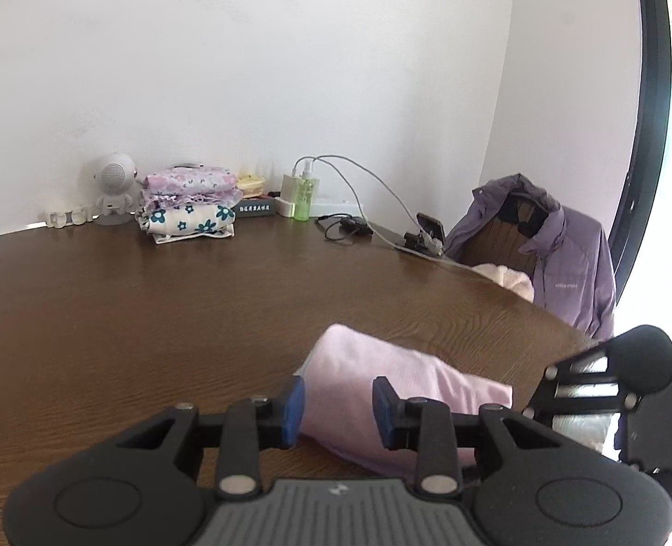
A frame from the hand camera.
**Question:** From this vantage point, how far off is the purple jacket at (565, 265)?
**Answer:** 29.7 inches.

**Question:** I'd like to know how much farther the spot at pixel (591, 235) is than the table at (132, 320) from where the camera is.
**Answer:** 17.3 inches.

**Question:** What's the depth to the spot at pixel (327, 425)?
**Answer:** 7.5 inches.

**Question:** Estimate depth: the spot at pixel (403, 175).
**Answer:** 41.2 inches.

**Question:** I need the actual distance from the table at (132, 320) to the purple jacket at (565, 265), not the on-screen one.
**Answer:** 36.6 inches.

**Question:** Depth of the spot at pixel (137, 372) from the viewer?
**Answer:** 9.0 inches.

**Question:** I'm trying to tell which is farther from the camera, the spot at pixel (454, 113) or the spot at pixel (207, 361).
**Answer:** The spot at pixel (454, 113).

